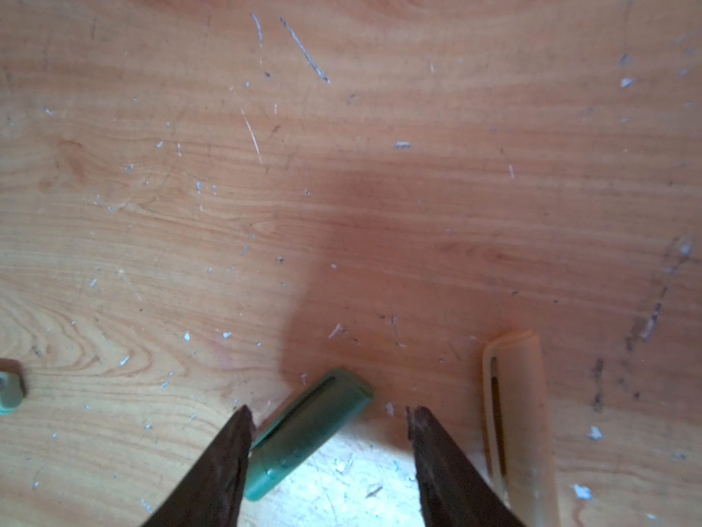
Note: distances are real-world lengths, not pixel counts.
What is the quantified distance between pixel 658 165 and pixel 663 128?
1.1 cm

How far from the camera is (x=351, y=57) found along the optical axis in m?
0.115

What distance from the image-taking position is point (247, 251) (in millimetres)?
120

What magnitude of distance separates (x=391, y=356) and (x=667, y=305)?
88 millimetres

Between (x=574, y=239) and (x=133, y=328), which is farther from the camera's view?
(x=133, y=328)

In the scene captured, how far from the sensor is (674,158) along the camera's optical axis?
10.1 cm

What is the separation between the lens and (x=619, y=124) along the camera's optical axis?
0.103m

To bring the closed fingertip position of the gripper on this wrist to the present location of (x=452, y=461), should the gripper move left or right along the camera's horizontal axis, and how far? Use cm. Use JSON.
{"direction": "right", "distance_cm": 3.1}

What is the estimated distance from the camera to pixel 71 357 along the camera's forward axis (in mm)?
131

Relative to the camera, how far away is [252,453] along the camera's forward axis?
110mm

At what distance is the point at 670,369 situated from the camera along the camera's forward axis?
0.331ft

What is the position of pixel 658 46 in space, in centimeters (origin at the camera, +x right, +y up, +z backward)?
(10.0, 6.7, -10.2)

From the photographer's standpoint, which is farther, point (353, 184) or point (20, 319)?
point (20, 319)

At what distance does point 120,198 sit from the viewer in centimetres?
12.8

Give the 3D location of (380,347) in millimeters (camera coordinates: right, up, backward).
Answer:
(10, -29, -112)

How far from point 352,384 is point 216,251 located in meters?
0.075

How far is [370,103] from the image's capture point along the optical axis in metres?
0.114

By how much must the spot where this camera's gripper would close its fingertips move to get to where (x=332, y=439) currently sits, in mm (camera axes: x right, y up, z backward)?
(0, -15, -19)

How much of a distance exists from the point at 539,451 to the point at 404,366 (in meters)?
0.046

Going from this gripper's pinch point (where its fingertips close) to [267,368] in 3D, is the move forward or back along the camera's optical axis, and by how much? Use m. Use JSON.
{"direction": "forward", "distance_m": 0.022}

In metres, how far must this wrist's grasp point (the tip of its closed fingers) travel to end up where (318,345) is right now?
0.027

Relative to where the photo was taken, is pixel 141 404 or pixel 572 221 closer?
pixel 572 221

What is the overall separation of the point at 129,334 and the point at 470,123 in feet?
0.537

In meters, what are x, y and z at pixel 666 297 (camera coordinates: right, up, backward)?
(0.100, -0.010, -0.101)

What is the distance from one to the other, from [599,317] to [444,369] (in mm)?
52
